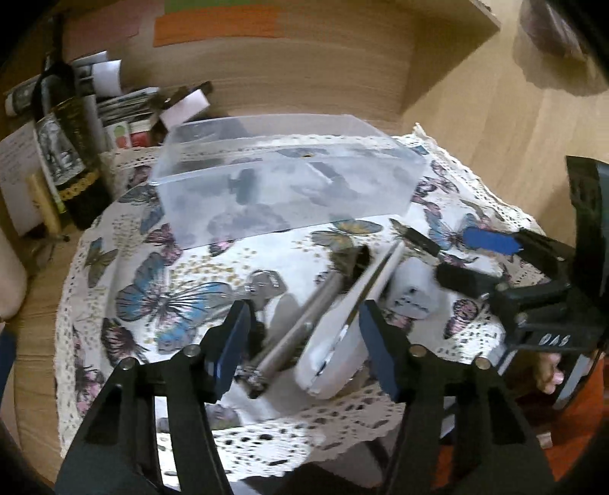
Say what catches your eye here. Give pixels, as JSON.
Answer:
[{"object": "clear box", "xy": [285, 182]}]

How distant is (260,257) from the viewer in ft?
0.64

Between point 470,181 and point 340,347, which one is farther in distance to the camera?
point 470,181

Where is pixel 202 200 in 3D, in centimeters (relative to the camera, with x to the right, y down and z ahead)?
(-7.7, -3.5, 16.3)

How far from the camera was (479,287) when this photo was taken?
0.11 m

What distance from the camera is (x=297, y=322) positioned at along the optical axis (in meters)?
0.15

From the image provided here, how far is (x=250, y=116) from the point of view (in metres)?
0.27

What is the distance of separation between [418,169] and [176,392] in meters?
0.26

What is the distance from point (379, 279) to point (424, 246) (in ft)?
0.36

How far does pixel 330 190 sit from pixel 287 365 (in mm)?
147

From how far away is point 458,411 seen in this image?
5.2cm

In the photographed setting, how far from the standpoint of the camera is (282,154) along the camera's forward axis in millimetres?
342

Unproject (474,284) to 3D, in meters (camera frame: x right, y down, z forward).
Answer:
(0.102, 0.023, 0.112)

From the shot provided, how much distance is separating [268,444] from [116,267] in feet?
0.62

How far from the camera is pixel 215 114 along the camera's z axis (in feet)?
1.15

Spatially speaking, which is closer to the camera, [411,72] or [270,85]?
[270,85]

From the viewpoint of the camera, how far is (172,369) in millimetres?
62

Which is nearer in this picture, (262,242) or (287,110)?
(262,242)
